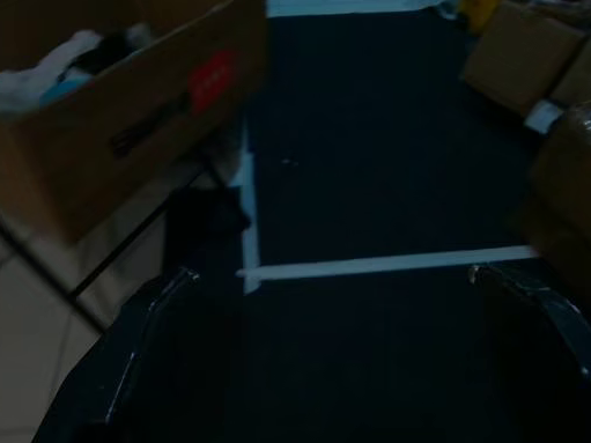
Is the separation between pixel (95,66) and the camera under 30 in? (Y/N)
Y

What's the distance from my viewpoint to pixel (185,93)? (Unit: inches) Number only.
24.8

Compare the depth of pixel (90,46) and pixel (370,257). Which is farther?
pixel (370,257)

In the actual world, pixel (34,264) is how far from pixel (95,66)? (Unit: inches) Number only.
13.1

What is the distance between the camera and pixel (34,264)? (Unit: inches) Number only.
29.6

Estimate how far pixel (370,257) lies from pixel (346,256) in the physical scene. (Unit: inches) Number only.
2.1

